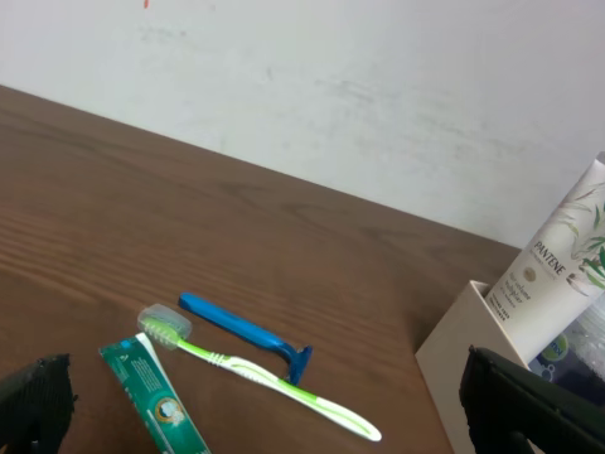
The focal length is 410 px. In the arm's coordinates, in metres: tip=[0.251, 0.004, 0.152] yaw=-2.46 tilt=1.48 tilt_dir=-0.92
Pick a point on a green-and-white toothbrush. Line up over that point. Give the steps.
Green-and-white toothbrush: at (159, 329)
Where the gripper would land: below the picture
Offset right in the picture ≈ -0.025 m
Offset up in the picture ≈ 0.149 m
Picture right, in the arm's axes = (cos(yaw), sin(yaw)) = (cos(-2.46), sin(-2.46)) = (-0.777, -0.630)
Picture up, in the arm's axes = (-sin(yaw), cos(yaw)) = (0.630, -0.777)
Move = offset right * picture right + offset up * picture up = -0.025 * (-0.777, -0.630) + 0.149 * (0.630, -0.777) = (0.113, -0.100) m
New position = tip + move = (0.251, 0.004) + (0.113, -0.100) = (0.364, -0.096) m
Length of the move = sqrt(0.113^2 + (-0.100)^2) = 0.151 m
Lined up before moving (within 0.02 m)? 0.151 >= 0.02, so no
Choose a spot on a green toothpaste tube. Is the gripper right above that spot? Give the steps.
Green toothpaste tube: at (131, 357)
Where the gripper would land: below the picture
Offset right in the picture ≈ -0.037 m
Offset up in the picture ≈ 0.123 m
Picture right, in the arm's axes = (cos(yaw), sin(yaw)) = (cos(-2.46), sin(-2.46)) = (-0.777, -0.630)
Picture up, in the arm's axes = (-sin(yaw), cos(yaw)) = (0.630, -0.777)
Move = offset right * picture right + offset up * picture up = -0.037 * (-0.777, -0.630) + 0.123 * (0.630, -0.777) = (0.106, -0.072) m
New position = tip + move = (0.251, 0.004) + (0.106, -0.072) = (0.357, -0.068) m
Length of the move = sqrt(0.106^2 + (-0.072)^2) = 0.128 m
Lined up (within 0.02 m)? 0.128 >= 0.02, so no
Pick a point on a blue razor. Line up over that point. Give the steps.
Blue razor: at (193, 303)
Where the gripper would land: below the picture
Offset right in the picture ≈ -0.004 m
Offset up in the picture ≈ 0.184 m
Picture right, in the arm's axes = (cos(yaw), sin(yaw)) = (cos(-2.46), sin(-2.46)) = (-0.777, -0.630)
Picture up, in the arm's axes = (-sin(yaw), cos(yaw)) = (0.630, -0.777)
Move = offset right * picture right + offset up * picture up = -0.004 * (-0.777, -0.630) + 0.184 * (0.630, -0.777) = (0.119, -0.140) m
New position = tip + move = (0.251, 0.004) + (0.119, -0.140) = (0.370, -0.136) m
Length of the move = sqrt(0.119^2 + (-0.140)^2) = 0.184 m
Lined up before moving (within 0.02 m)? 0.184 >= 0.02, so no
